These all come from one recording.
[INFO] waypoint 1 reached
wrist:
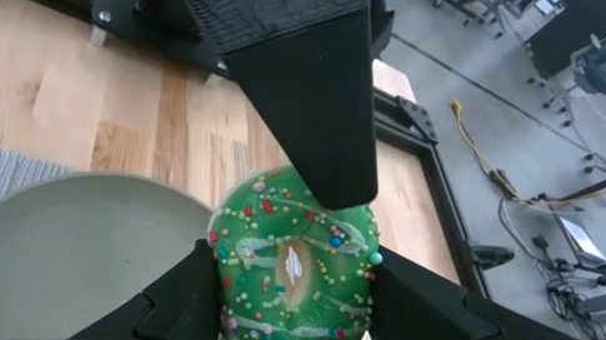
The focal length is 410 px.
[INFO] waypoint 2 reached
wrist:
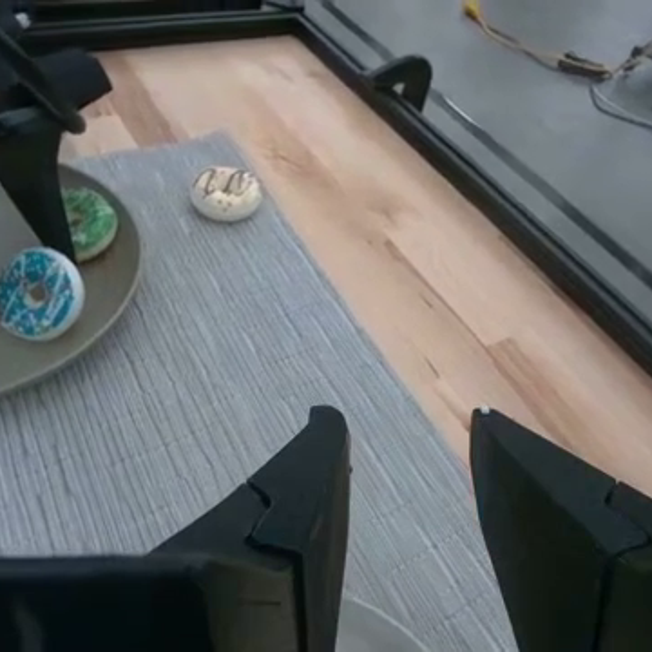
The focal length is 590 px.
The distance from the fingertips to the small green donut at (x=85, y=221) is 32cm.
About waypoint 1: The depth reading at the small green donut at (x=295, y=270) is 9cm.
